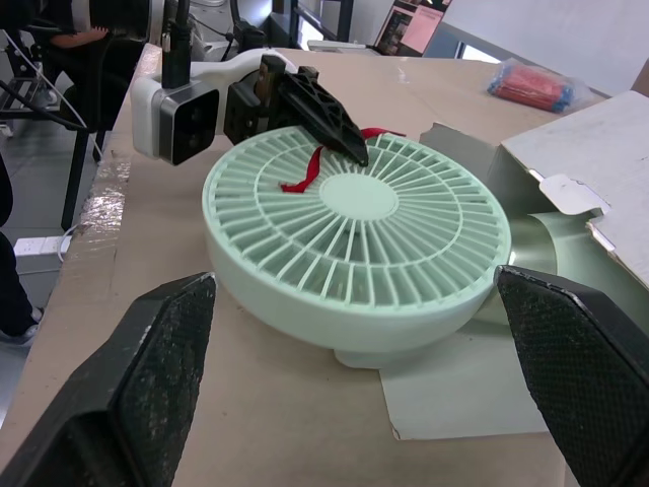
What's the camera depth reading for the thin red ribbon located at x=312, y=174? Tell me briefly. Looks like 20.4 cm.
Could you estimate how far the point at x=92, y=201 is from the camera? Tell me briefly. The point at x=92, y=201 sits about 29.7 cm away.
Find the distance between the point at x=267, y=178 and the camera. Tell me briefly. It's 20.0 cm away.
What's the depth of the point at x=622, y=207 in this frame? Tell me briefly. Maybe 19.3 cm.
Which lies at the greater depth: the point at x=141, y=115 or the point at x=512, y=467? Tell me briefly. Looks like the point at x=141, y=115.
Estimate the real-world distance between the point at x=267, y=178 and the thin red ribbon located at x=312, y=174. Tell me briefly. 2.3 cm
How far is the point at x=644, y=253 from me, looking through this camera? Tell me briefly. 17.1 cm.
Work out how far the point at x=578, y=387 is from the camera's viewpoint. Tell me briefly. 6.9 cm, roughly.
